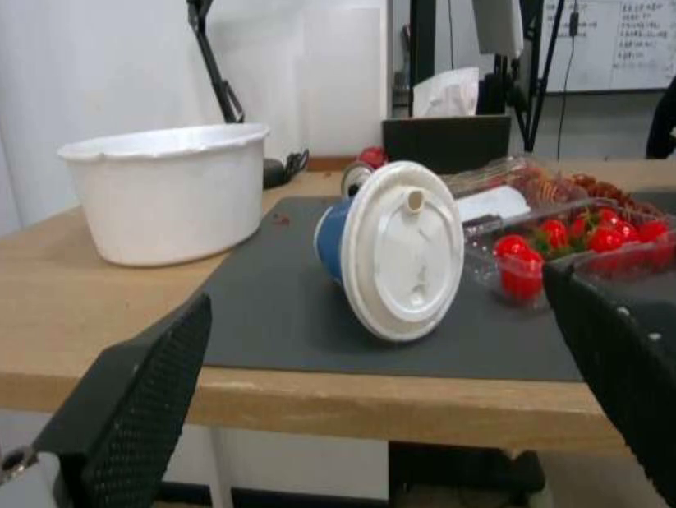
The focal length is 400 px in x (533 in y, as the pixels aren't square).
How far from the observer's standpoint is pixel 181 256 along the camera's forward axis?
0.409 meters

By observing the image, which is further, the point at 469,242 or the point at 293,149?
the point at 293,149

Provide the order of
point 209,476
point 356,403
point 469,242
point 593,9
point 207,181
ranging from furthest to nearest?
point 593,9 > point 209,476 > point 207,181 > point 469,242 > point 356,403

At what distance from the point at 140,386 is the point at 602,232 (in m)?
0.367

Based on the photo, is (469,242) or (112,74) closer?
(469,242)

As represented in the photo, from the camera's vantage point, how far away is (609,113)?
2.612 m

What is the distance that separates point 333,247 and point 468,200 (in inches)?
8.23

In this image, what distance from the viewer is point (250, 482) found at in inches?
45.34

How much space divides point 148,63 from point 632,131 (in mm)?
2962

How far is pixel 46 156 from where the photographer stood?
3.097ft

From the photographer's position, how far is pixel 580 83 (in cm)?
239.4

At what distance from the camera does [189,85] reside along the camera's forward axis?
86.3 cm

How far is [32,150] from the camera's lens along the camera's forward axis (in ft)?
3.100

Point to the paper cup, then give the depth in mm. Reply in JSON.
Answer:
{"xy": [389, 248], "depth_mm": 248}

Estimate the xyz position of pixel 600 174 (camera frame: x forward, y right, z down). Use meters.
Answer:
(0.701, 0.460, -0.104)

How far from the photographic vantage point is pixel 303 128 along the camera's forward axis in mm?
834

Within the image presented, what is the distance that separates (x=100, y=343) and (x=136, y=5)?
742mm

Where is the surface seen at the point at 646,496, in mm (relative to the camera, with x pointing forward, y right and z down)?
(1144, 891, 526)
